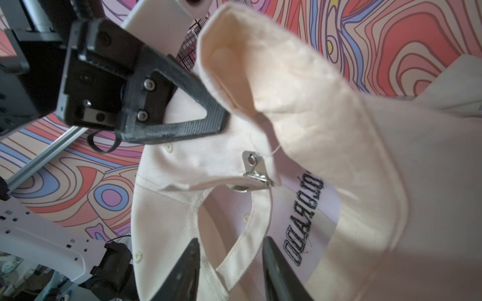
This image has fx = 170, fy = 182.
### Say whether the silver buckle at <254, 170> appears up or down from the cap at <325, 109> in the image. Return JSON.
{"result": "down"}

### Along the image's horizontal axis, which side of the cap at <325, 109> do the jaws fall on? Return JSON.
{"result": "left"}

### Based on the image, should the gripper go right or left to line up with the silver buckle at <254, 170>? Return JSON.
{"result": "right"}

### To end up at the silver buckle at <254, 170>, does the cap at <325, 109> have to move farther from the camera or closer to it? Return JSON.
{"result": "farther"}

